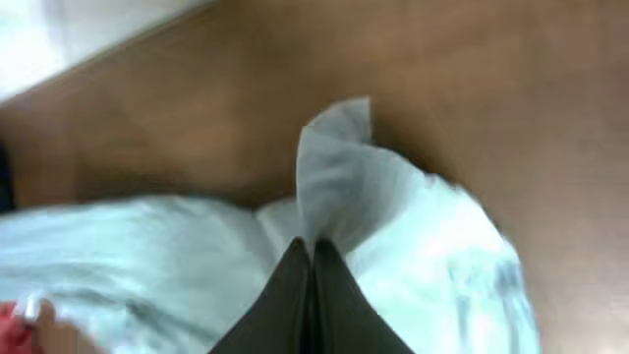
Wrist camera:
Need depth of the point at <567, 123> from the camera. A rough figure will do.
9 inches
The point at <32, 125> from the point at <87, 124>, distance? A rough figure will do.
5 inches
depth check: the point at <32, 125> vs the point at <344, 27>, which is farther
the point at <32, 125>
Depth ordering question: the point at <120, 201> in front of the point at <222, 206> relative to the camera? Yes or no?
no
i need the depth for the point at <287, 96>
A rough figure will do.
12 inches
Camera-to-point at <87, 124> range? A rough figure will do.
16 inches
